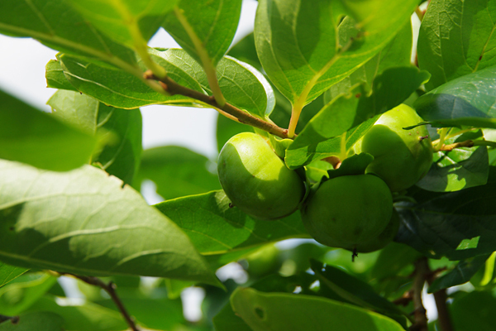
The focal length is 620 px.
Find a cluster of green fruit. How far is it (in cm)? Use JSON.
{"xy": [339, 195], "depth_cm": 32.2}
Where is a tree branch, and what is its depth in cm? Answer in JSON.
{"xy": [213, 103], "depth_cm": 30.5}
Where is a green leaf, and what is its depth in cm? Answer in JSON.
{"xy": [226, 224], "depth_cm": 38.4}
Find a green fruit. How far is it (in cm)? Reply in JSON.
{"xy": [348, 210], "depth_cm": 32.0}
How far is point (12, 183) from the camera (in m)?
0.274
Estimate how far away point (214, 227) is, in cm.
38.2
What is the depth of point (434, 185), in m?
0.361
